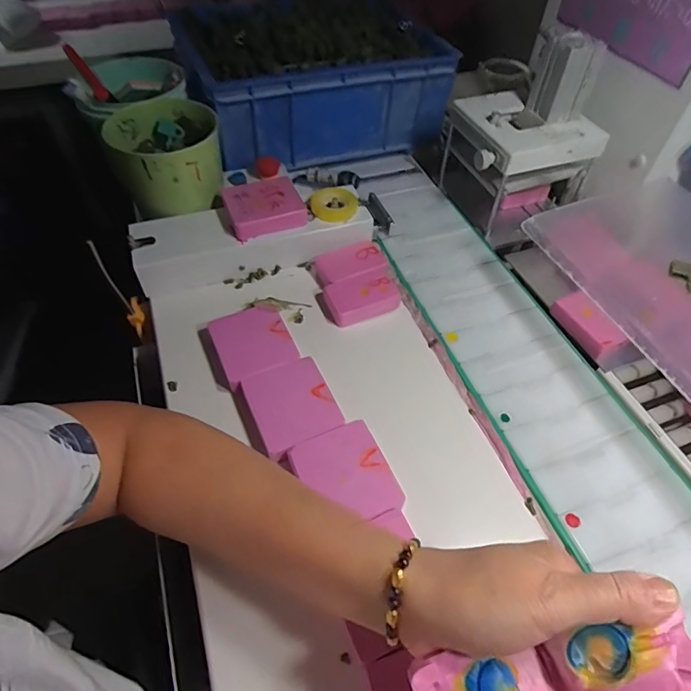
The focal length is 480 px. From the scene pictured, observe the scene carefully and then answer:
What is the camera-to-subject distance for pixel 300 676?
30.4 cm

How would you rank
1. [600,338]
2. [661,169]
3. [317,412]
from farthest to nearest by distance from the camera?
1. [661,169]
2. [600,338]
3. [317,412]

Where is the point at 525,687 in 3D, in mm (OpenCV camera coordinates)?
(88, 168, 234)

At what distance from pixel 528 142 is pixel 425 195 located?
5.56 inches

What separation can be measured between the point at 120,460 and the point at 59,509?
0.131 feet

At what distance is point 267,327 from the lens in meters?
0.46

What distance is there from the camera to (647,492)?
376 millimetres

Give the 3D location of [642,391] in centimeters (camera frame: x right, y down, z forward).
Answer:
(28.1, 4.3, 44.9)

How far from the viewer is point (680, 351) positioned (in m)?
0.46

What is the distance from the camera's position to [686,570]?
1.112ft

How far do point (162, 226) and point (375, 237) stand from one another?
0.23m

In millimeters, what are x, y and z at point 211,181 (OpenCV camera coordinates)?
(-144, -177, 512)

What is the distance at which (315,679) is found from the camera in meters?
0.30

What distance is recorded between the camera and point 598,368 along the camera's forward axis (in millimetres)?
460

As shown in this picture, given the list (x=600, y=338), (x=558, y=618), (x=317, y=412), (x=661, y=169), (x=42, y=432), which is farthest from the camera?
(x=661, y=169)

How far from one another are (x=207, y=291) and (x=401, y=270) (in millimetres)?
218

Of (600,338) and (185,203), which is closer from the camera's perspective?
(600,338)

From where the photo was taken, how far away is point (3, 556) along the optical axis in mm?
231

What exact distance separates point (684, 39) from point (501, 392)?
0.38 metres

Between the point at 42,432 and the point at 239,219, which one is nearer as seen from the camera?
the point at 42,432

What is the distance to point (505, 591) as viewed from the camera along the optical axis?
0.713 ft

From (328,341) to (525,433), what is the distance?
0.670 ft

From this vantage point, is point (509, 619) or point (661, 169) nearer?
point (509, 619)
